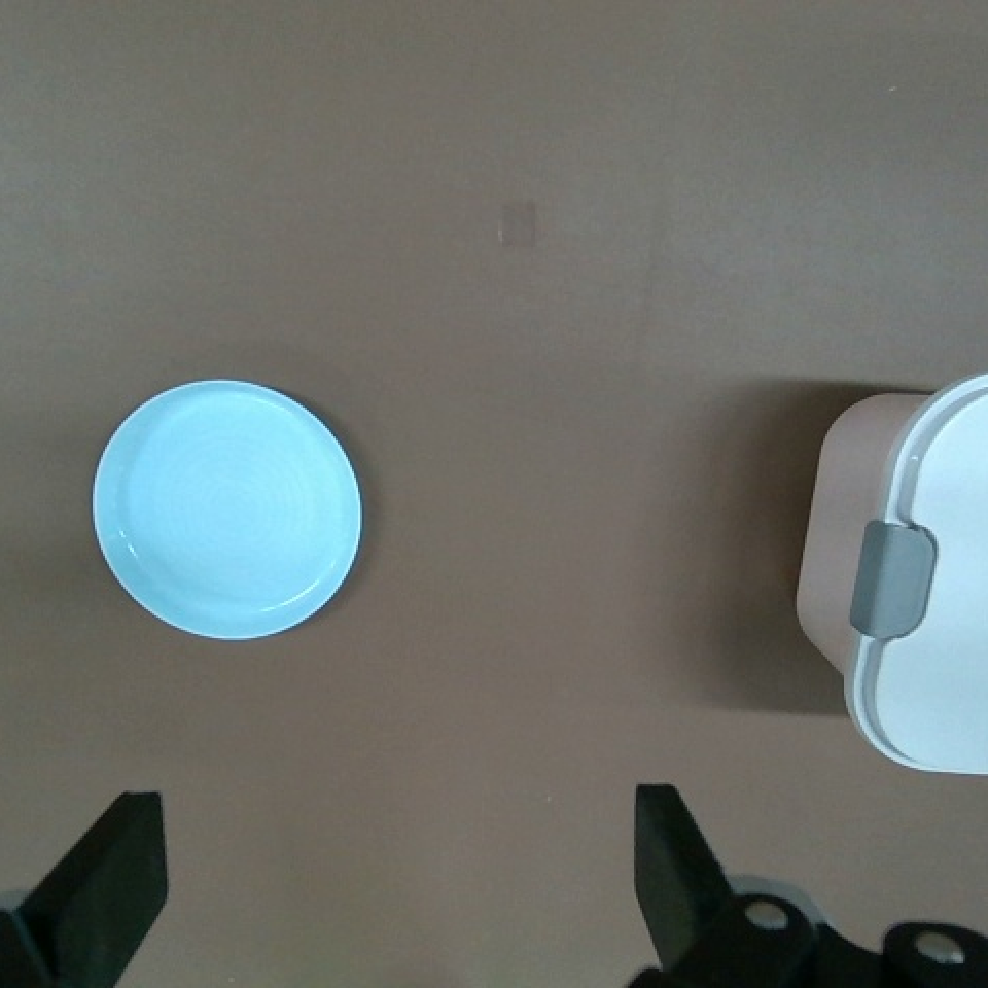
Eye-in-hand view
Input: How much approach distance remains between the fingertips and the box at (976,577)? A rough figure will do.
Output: 276 millimeters.
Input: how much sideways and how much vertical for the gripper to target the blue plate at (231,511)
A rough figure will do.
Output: Left by 150 millimeters; up by 20 millimeters.
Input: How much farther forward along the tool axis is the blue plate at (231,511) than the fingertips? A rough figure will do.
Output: 408 millimeters.
